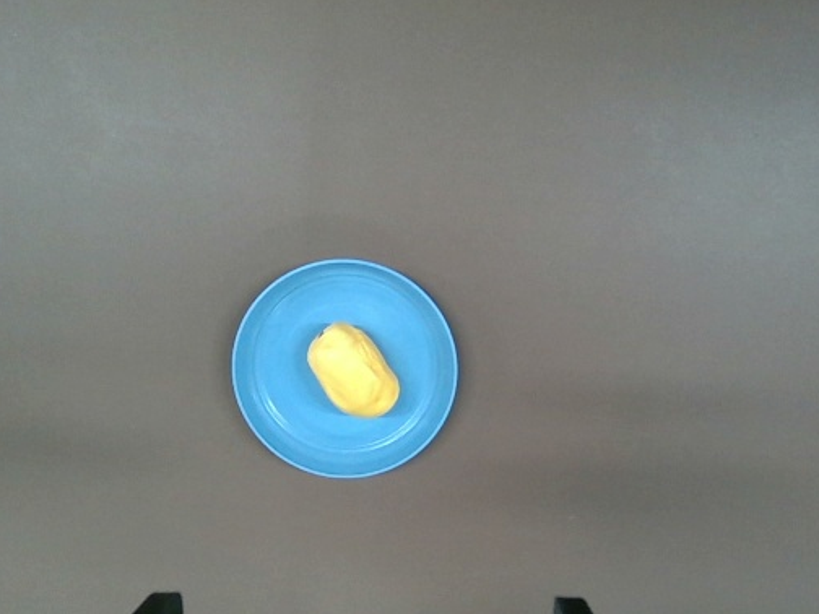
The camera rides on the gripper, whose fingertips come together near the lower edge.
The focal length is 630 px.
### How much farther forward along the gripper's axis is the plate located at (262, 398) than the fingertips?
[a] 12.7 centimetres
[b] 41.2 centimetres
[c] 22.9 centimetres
b

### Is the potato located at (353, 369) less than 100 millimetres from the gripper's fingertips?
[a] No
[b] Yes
a

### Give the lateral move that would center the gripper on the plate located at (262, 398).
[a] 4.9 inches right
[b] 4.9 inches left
b

